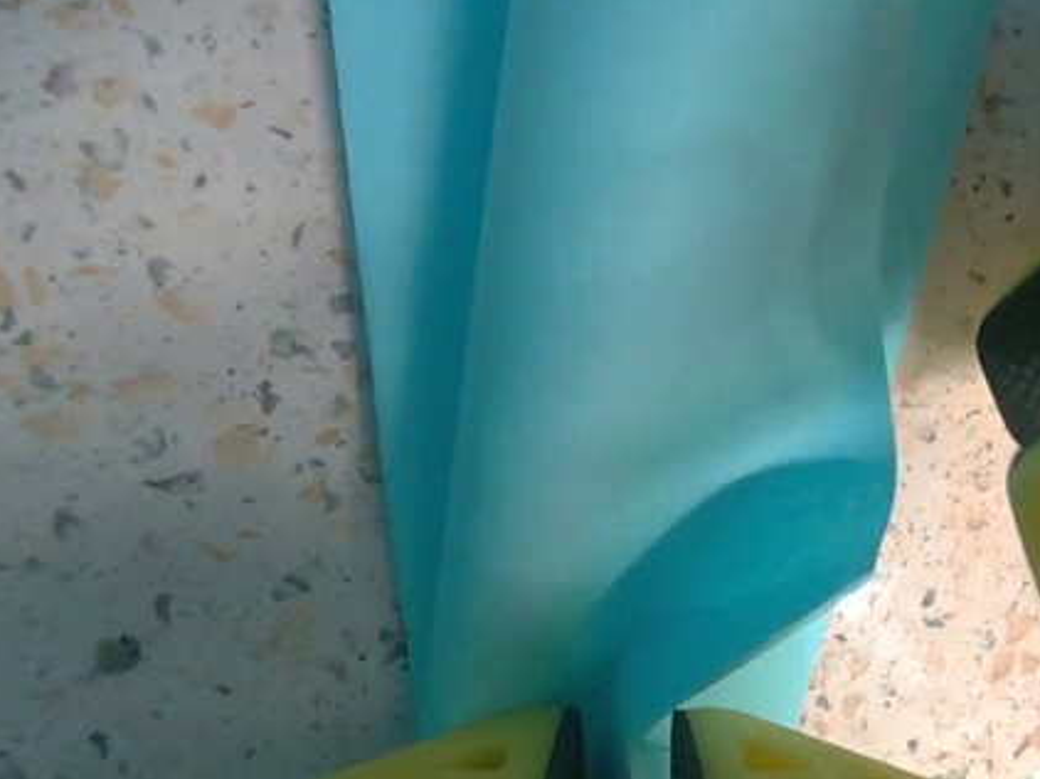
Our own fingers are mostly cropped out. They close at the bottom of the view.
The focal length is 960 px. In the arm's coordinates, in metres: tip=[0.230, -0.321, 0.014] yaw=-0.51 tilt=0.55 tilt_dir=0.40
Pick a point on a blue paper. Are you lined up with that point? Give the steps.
Blue paper: pixel (661, 232)
Going straight down, the gripper lands at: (624, 755)
Gap right in the image: about 0.003 m
Gap up in the image: about 0.050 m
Image right, in the arm's axes = (cos(yaw), sin(yaw)) = (cos(-0.51), sin(-0.51)) = (0.873, -0.488)
Image up, in the arm's axes = (-sin(yaw), cos(yaw)) = (0.488, 0.873)
Move = gap right * image right + gap up * image up = 0.003 * (0.873, -0.488) + 0.050 * (0.488, 0.873) = (0.027, 0.042) m
New position = tip + move = (0.230, -0.321) + (0.027, 0.042) = (0.257, -0.279) m
Distance to move = sqrt(0.027^2 + 0.042^2) = 0.050 m
Lined up (within 0.02 m)? 0.050 >= 0.02, so no
